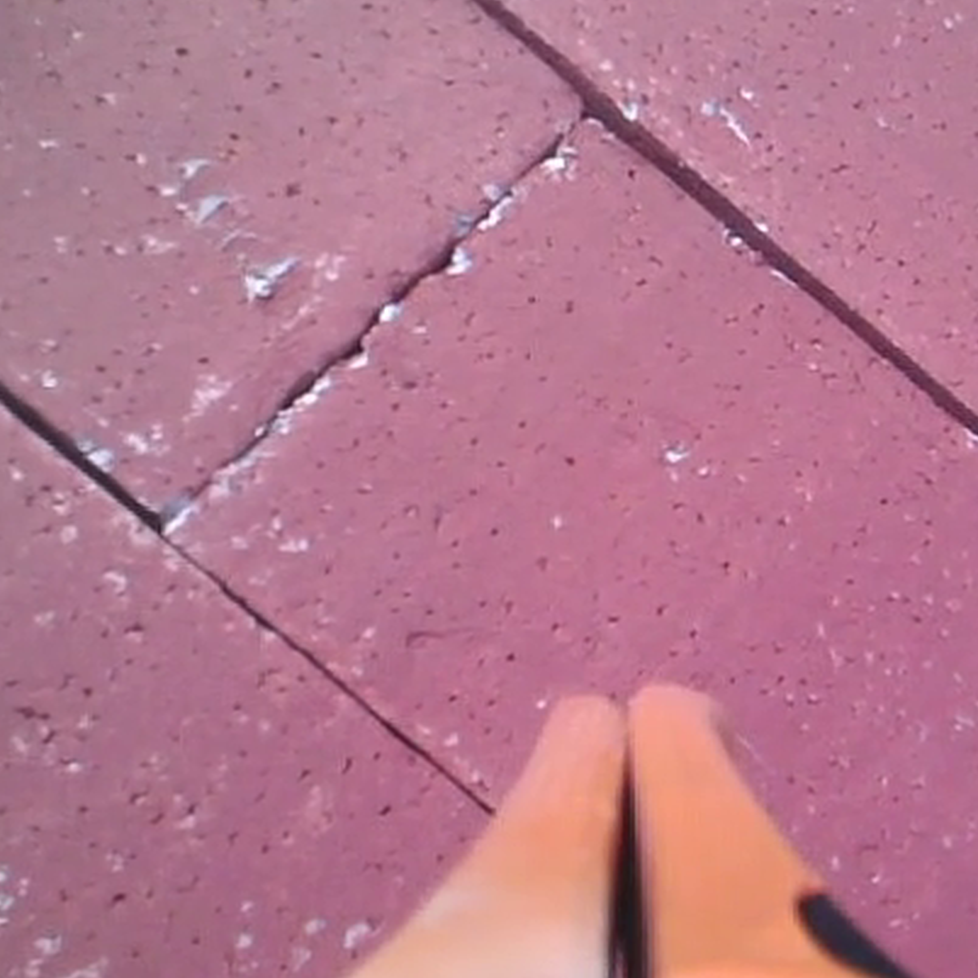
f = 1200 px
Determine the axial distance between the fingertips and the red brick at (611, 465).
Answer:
10.9cm
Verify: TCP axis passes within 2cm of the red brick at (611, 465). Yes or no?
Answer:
yes
